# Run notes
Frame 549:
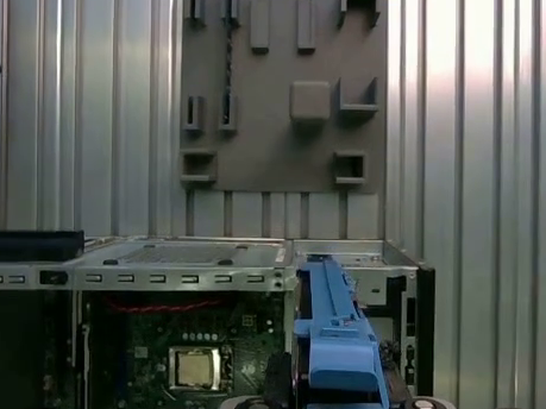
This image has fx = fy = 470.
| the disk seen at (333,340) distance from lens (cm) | 13.5 |
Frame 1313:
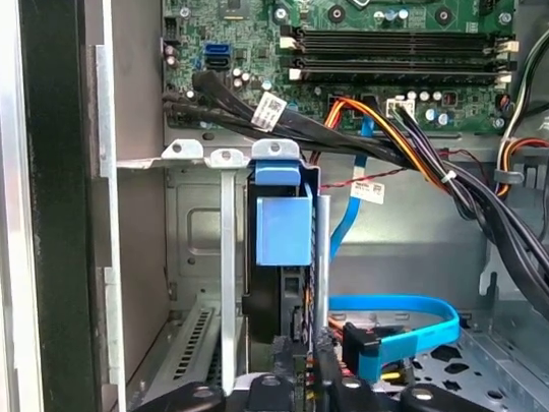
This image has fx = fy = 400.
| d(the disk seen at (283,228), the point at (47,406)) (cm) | 10.5 |
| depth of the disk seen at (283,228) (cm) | 15.3 |
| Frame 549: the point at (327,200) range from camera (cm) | 48.5 |
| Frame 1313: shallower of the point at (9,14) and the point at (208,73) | point at (208,73) |
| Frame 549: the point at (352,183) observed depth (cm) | 47.8 |
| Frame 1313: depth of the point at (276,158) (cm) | 14.8 |
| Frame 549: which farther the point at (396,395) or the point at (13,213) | point at (13,213) |
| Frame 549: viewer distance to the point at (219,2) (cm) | 47.6 |
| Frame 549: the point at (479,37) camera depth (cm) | 46.8 |
